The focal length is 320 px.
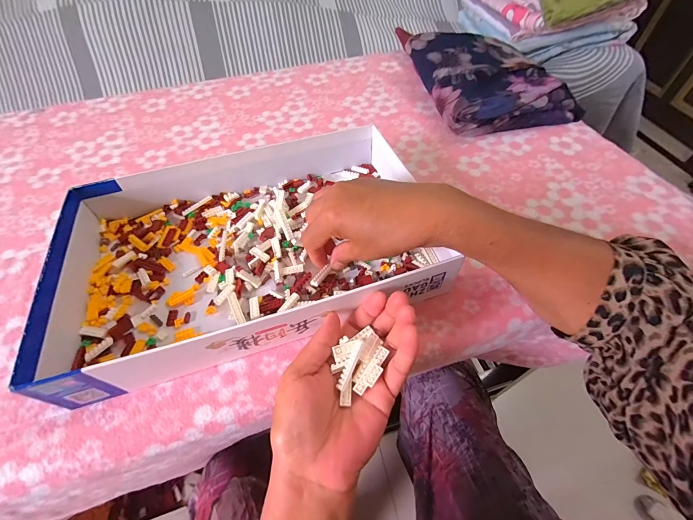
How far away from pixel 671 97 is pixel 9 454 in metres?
2.646

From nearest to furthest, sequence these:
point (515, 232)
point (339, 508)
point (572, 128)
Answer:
1. point (339, 508)
2. point (515, 232)
3. point (572, 128)

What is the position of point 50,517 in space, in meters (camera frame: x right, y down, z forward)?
(-0.307, 0.267, 0.333)

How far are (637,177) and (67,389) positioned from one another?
65.0 cm

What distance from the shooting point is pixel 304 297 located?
0.311 metres

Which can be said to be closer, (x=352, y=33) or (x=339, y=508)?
(x=339, y=508)

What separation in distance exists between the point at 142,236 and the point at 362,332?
0.273 m

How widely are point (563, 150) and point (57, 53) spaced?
1.291 metres

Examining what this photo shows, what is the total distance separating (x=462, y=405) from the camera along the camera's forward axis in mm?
471

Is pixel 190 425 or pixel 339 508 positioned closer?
pixel 339 508

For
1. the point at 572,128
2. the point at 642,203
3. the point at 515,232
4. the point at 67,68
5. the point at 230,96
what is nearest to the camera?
the point at 515,232

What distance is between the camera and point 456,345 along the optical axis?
0.299 metres

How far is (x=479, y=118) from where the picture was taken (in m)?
0.451

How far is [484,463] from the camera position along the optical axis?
431mm

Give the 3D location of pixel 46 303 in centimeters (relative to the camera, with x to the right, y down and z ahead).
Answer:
(-25.3, 3.7, 27.0)

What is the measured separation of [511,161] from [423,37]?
0.946 feet

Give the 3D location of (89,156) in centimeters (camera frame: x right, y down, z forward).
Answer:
(-39.4, -15.9, 49.1)

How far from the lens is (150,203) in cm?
38.9

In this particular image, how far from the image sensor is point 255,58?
100.2 centimetres

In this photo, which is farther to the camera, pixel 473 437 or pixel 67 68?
pixel 67 68

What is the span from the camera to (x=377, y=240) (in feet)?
0.845

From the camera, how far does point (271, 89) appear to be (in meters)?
0.594

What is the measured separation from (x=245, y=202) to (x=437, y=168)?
263mm
